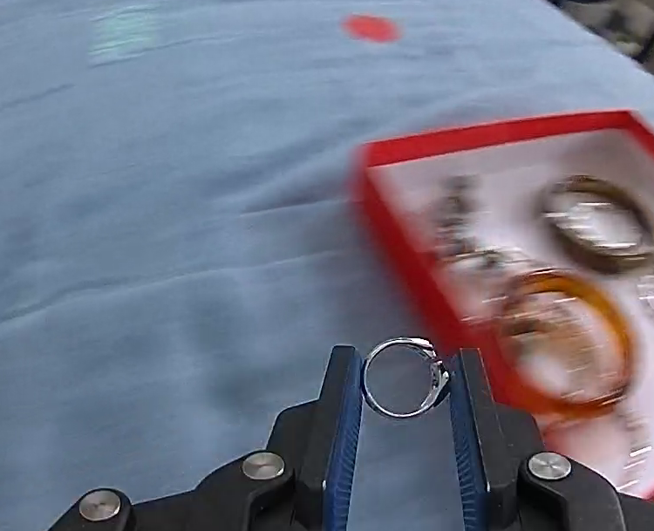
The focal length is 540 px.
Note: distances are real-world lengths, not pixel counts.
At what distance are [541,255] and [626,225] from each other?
73mm

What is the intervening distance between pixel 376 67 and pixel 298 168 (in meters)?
0.13

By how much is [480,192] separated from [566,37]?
304 millimetres

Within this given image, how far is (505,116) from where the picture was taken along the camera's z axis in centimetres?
34.0

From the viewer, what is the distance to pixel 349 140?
12.04 inches

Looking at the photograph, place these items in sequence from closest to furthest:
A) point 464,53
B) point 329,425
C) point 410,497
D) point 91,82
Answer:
1. point 329,425
2. point 410,497
3. point 91,82
4. point 464,53

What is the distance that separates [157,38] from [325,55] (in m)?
0.13

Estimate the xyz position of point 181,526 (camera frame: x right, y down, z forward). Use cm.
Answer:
(-2.2, 3.8, 7.1)

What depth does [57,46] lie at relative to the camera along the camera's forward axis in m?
0.34

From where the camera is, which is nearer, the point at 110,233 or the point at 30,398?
the point at 30,398

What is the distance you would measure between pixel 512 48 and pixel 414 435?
36.0 centimetres

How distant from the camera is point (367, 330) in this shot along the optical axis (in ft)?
0.73

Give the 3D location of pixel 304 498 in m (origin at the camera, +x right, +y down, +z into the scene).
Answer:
(-0.004, 0.034, 0.073)

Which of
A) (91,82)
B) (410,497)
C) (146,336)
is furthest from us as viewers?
(91,82)

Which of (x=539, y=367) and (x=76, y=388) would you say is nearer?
(x=76, y=388)

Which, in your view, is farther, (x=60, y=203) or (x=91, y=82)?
(x=91, y=82)

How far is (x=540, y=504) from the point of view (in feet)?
0.23

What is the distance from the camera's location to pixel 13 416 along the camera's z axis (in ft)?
0.58

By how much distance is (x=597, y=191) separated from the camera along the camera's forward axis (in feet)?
1.00

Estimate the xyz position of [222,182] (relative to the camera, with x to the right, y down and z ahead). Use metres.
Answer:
(-0.054, -0.041, 0.269)

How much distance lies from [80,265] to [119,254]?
1.9 centimetres

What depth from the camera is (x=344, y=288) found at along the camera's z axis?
0.775 feet

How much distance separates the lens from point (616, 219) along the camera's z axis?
0.29 metres
